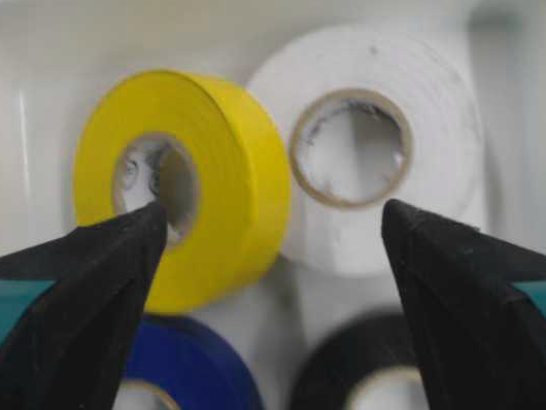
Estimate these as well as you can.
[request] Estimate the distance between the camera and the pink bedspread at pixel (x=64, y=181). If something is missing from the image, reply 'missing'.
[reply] missing
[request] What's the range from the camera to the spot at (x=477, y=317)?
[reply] 10.9 centimeters
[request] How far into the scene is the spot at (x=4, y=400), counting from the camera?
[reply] 8.7 centimeters
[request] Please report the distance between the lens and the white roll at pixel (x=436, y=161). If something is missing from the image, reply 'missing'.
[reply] 19.0 centimeters
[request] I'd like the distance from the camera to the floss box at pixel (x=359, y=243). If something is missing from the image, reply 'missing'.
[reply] missing
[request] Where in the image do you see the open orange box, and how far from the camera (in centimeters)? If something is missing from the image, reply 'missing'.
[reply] missing
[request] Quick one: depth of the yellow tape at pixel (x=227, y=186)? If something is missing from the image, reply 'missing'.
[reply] 17.9 centimeters
